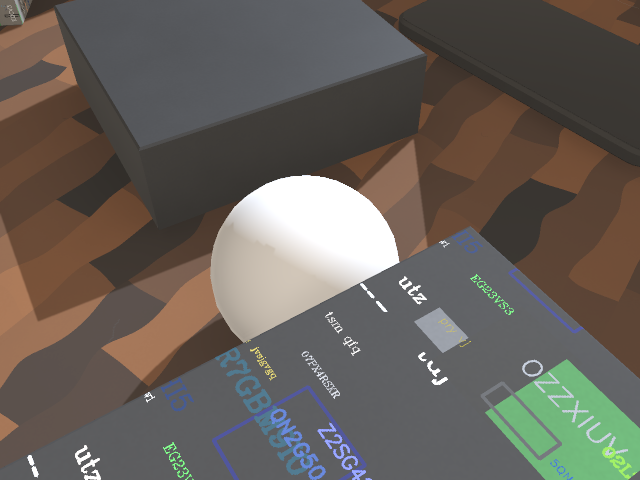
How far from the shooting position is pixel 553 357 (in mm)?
109

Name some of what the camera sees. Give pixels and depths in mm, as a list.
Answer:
- box (238,91): 254 mm

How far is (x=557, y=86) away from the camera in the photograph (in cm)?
30.9

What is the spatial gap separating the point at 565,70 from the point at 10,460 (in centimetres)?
27.2

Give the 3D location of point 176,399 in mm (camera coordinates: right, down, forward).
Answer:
(-22, 24, 104)

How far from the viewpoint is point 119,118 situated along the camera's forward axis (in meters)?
0.244

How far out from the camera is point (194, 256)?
0.252m

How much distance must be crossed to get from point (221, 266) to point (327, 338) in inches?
3.44

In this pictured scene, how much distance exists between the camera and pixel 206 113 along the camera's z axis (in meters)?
0.245

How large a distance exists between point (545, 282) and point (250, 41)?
0.146 meters

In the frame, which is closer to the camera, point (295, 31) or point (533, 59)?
point (295, 31)

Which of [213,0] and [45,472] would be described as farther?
[213,0]

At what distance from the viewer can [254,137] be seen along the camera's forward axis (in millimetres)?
254

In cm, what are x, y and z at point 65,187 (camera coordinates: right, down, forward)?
(-10.2, -2.1, 27.8)

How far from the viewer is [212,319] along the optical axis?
233 millimetres

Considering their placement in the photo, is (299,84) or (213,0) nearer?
(299,84)

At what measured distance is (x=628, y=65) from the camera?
0.320 metres

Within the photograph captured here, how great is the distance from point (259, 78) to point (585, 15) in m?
0.203
